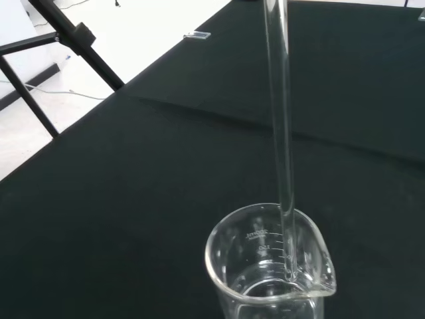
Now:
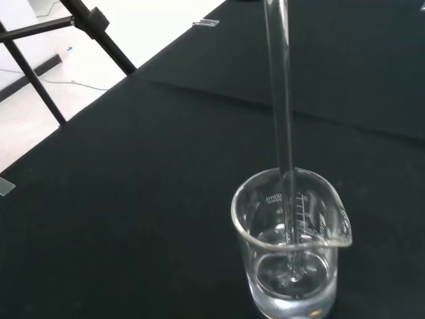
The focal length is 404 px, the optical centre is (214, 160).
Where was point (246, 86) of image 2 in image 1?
[236, 102]
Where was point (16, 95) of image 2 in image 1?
[14, 105]
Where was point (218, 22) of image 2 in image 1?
[209, 34]
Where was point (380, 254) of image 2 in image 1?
[372, 290]
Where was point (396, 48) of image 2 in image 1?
[391, 61]
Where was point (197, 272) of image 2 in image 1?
[177, 309]
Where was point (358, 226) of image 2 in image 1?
[349, 259]
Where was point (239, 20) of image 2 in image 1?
[230, 32]
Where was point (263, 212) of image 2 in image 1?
[244, 250]
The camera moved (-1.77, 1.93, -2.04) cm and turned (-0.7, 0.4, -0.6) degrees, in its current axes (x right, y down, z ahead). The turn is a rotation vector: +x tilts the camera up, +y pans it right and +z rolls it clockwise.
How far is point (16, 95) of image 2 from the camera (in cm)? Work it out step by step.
Same point in image 1: (14, 105)
Lens distortion: small
Without the rotation = (14, 105) rotated by (0.7, -0.4, 0.6) degrees = (11, 98)
Parallax in x = 11 - 16 = -5 px, too small to triangulate
Depth by eye ~ 213.6 cm
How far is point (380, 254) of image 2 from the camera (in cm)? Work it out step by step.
Same point in image 1: (372, 290)
Lens distortion: small
Without the rotation = (372, 290) rotated by (0.7, -0.4, 0.6) degrees = (367, 286)
Parallax in y = 286 - 254 = 32 px
Pixels from centre = 286 - 160 = 126 px
Depth = (focal length * move down - pixels from centre * move ahead) / parallax = (404 * 1.93 - 126 * (-2.04)) / 32 = (779.72 - (-257.04)) / 32 = 1036.76 / 32 = 32.4 cm
